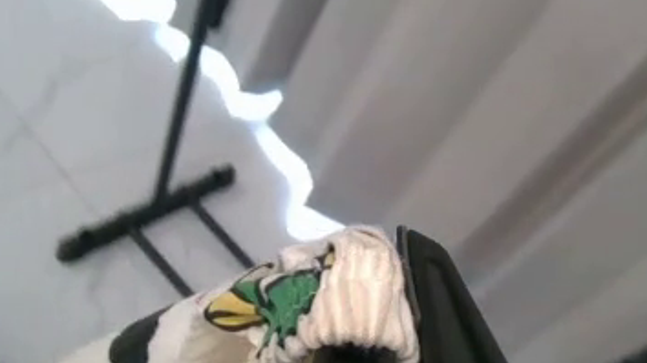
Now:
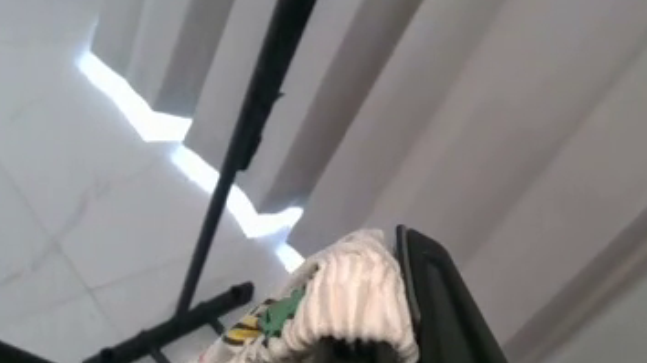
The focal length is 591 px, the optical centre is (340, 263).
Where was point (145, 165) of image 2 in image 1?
[123, 46]
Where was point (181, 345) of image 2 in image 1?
[164, 228]
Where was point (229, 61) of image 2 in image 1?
out of view
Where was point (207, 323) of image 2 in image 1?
[188, 206]
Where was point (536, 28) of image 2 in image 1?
out of view
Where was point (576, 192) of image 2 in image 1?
[567, 50]
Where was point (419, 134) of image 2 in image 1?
out of view
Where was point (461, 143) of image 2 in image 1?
[447, 2]
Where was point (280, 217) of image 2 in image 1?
[264, 98]
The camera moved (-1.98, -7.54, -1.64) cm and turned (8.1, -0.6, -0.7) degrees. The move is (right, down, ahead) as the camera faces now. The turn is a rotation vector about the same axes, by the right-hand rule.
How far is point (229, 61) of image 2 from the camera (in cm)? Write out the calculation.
Match in image 1: out of view, so can't triangulate
Depth by eye ≈ 128.6 cm
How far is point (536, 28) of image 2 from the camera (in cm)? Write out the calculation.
Match in image 1: out of view, so can't triangulate
Depth by eye ≈ 86.5 cm
